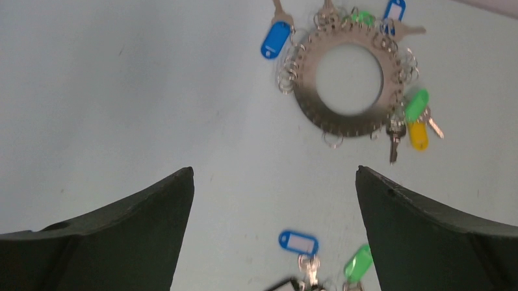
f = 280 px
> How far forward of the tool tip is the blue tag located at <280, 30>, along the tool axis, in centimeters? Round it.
23 centimeters.
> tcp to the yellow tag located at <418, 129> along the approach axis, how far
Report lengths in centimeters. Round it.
15 centimeters.
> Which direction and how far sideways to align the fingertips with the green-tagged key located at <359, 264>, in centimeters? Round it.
Right: 10 centimeters.
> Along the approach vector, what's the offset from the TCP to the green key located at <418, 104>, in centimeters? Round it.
17 centimeters.
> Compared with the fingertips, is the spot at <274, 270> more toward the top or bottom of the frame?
Bottom.
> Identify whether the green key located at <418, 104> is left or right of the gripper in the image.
Right.
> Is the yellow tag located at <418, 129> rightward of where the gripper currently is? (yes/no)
Yes.
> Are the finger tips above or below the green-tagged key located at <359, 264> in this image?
Above.
